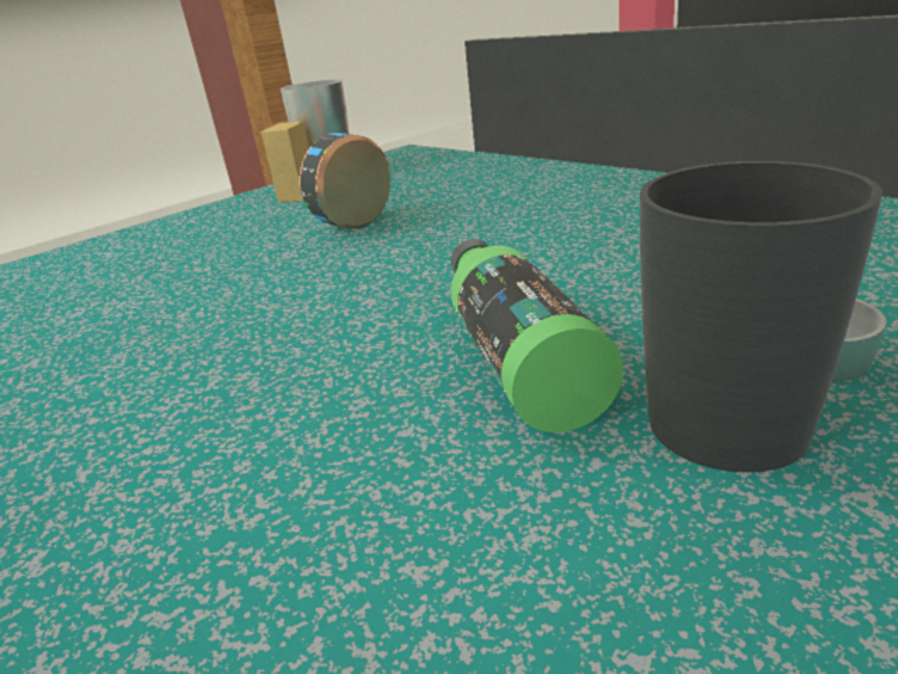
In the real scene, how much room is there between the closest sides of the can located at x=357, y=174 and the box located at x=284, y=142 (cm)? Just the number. 11.2
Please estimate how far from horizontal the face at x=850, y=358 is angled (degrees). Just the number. 86
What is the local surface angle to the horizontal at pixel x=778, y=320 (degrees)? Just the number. 87
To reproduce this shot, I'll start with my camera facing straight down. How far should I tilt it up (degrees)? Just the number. 62
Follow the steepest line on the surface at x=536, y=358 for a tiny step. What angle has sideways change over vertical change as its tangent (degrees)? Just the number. 0
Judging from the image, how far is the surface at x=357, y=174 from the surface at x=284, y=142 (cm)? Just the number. 15.5
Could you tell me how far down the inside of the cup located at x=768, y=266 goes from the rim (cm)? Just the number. 10.5
